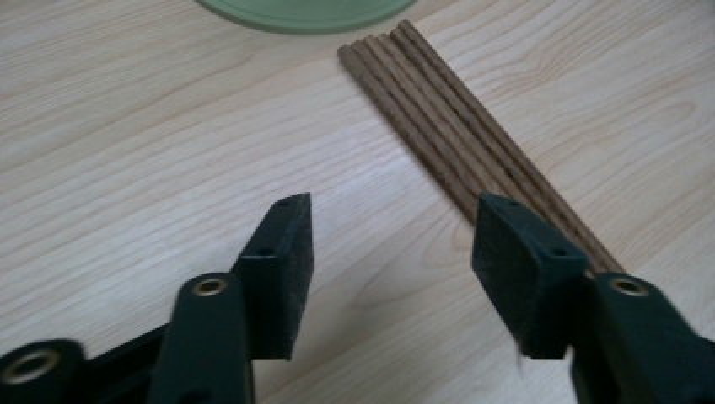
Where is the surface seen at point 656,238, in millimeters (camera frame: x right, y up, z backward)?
(188, -23, -228)

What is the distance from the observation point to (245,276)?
7.3 centimetres

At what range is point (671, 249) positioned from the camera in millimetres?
226

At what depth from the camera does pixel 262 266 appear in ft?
0.24

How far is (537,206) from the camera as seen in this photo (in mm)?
216

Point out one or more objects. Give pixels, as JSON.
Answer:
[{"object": "mat", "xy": [295, 10]}]

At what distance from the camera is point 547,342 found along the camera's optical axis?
7.5 cm

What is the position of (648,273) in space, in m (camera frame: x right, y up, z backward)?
(0.174, -0.043, -0.218)

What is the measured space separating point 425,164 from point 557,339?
0.15 meters

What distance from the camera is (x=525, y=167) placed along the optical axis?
220 mm

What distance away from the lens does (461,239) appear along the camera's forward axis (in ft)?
0.64

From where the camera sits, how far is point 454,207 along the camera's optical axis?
0.20m
